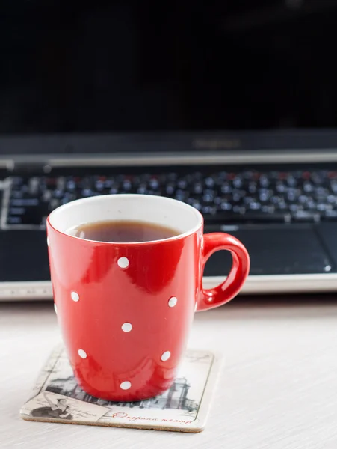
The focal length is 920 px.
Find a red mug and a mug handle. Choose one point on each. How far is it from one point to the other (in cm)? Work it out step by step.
Red mug: at (134, 292), depth: about 47.9 cm
Mug handle: at (234, 273), depth: about 52.4 cm
Difference across the image: about 5.6 cm
Depth difference = 52.4 - 47.9 = 4.5 cm
Total distance = sqrt(difference across the image^2 + depth difference^2) = sqrt(5.6^2 + 4.5^2) = 7.2 cm
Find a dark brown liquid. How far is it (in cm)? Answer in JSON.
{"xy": [123, 231], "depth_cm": 53.3}
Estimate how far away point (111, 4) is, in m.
0.78
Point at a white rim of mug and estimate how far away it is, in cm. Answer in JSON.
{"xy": [129, 196], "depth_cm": 53.6}
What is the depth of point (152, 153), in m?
0.82
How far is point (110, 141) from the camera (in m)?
0.82
